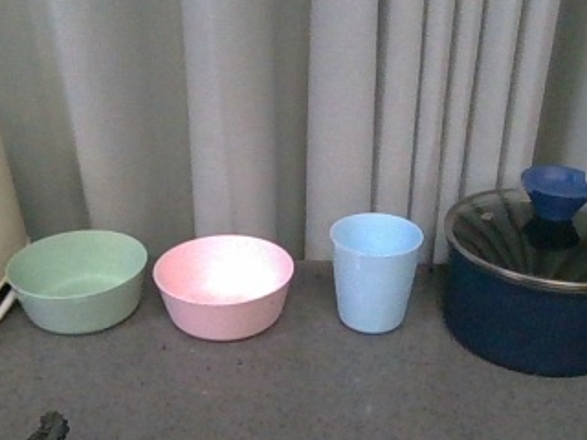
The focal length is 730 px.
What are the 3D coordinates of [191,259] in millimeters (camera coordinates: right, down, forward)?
(-91, 36, 654)

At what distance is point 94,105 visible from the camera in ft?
2.14

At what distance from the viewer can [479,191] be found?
67.0cm

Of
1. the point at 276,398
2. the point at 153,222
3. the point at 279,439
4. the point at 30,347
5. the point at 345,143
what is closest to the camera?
the point at 279,439

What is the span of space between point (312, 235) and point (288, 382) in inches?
7.87

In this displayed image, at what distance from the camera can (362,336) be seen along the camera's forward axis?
59.8 centimetres

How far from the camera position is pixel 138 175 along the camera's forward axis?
69.7 centimetres

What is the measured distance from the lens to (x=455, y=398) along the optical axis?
1.727 feet

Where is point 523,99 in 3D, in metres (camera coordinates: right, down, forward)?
(0.195, -0.101, 0.627)

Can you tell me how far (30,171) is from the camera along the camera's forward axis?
72.3cm

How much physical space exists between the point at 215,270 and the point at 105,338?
118 mm

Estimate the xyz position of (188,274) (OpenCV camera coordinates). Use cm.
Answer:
(-9.3, 4.9, 64.9)

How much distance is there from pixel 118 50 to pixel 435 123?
279mm

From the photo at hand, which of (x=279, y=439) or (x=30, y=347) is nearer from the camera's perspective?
(x=279, y=439)

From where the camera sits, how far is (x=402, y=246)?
2.030 feet

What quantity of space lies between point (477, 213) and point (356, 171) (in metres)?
0.12

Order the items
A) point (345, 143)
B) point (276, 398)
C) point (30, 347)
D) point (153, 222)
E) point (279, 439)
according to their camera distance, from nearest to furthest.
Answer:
1. point (279, 439)
2. point (276, 398)
3. point (30, 347)
4. point (345, 143)
5. point (153, 222)

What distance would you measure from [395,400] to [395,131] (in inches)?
9.42

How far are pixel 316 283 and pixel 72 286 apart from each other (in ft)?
0.72

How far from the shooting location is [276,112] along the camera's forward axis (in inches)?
26.27

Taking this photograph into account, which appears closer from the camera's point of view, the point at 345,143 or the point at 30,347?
the point at 30,347

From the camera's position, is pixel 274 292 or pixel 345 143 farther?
pixel 345 143

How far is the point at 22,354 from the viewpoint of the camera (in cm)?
57.5
